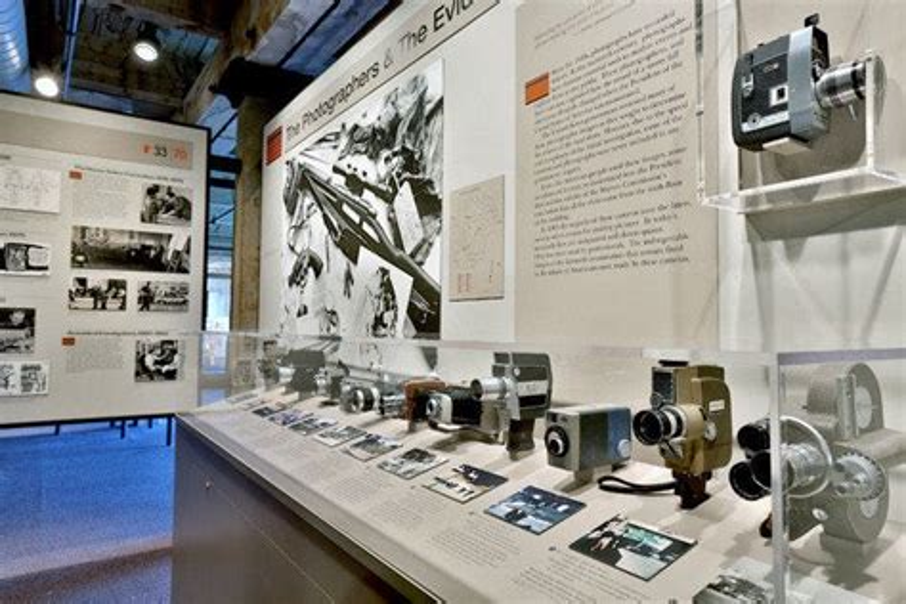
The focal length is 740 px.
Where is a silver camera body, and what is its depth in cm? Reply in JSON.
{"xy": [587, 438], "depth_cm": 100.1}
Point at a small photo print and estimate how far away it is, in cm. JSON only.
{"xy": [633, 547], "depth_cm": 83.3}
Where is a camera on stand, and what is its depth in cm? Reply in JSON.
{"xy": [792, 90], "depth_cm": 92.7}
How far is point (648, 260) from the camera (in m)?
1.204
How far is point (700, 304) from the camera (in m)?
1.122
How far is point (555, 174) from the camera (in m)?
1.395
